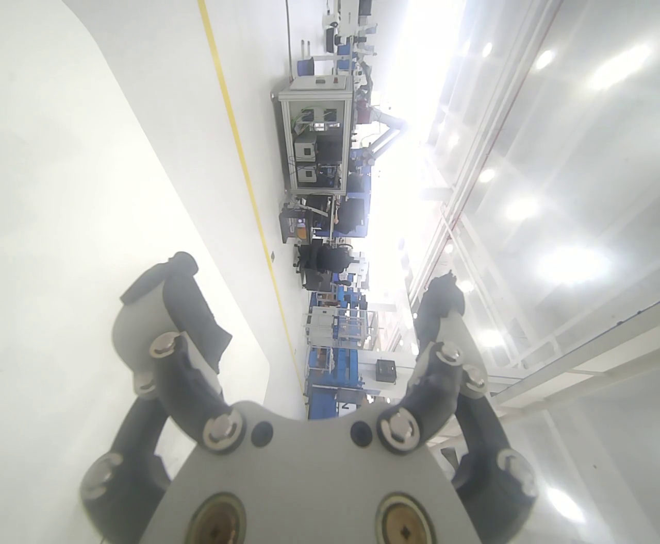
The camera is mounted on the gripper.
**Question:** how far is it the point at (x=494, y=209) to the point at (x=316, y=182)
I need it in centimetres.
**Answer:** 396

**Question:** what's the real distance the point at (x=314, y=96) to the point at (x=386, y=176)
I need it in centimetres.
**Answer:** 376

**Question:** Looking at this photo, would you say the point at (x=510, y=379) is nearer to the camera than the point at (x=494, y=209)?
**Answer:** Yes

**Question:** Guess how far the point at (x=186, y=143) is from the lens. I need it in centimetres.
**Answer:** 130

**Question:** Between the point at (x=504, y=454) and the point at (x=386, y=176), which is at greater depth?
**Answer:** point at (x=386, y=176)

**Question:** If I'm looking through this camera, how far away is the point at (x=314, y=96) in centimetres?
**Answer:** 249

**Question:** distance camera the point at (x=316, y=182)
I need it in centimetres.
**Answer:** 331

